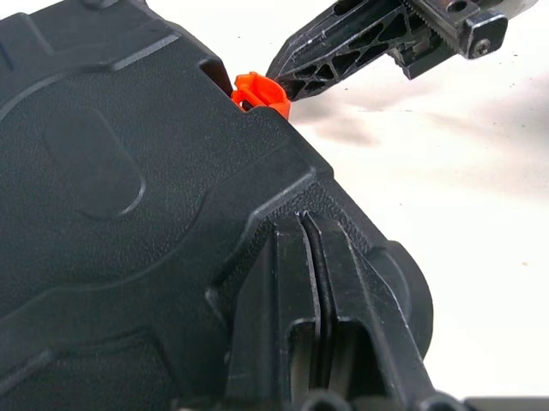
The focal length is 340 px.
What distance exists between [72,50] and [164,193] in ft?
0.321

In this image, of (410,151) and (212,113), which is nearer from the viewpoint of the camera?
(212,113)

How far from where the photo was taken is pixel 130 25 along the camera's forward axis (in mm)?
162

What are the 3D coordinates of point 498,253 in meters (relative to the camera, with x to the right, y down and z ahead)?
(0.097, 0.020, 0.144)

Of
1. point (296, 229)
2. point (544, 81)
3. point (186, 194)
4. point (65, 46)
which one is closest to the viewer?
point (296, 229)

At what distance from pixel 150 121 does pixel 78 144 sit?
0.028 m

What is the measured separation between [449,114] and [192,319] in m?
0.170

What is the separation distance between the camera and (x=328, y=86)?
0.159 m

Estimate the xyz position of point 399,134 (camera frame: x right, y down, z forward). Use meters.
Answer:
(0.065, -0.038, 0.175)

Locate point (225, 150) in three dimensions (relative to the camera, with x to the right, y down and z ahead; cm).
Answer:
(-1.7, -2.0, 12.0)

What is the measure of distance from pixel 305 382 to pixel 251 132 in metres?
0.087

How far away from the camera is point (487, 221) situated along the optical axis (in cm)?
15.1

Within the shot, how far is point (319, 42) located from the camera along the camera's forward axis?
144 mm

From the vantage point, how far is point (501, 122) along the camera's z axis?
18.0 centimetres

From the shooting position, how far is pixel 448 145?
0.172 meters

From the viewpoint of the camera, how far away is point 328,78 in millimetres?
154

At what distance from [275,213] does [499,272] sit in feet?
0.338

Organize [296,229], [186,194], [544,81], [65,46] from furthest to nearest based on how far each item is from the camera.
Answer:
[544,81] > [65,46] > [186,194] > [296,229]

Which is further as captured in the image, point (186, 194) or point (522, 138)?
point (522, 138)

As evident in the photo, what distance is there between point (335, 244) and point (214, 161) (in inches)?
2.33

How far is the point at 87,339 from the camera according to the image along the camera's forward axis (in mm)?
91

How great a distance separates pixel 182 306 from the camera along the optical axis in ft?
0.306

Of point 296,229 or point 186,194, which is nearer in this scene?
point 296,229
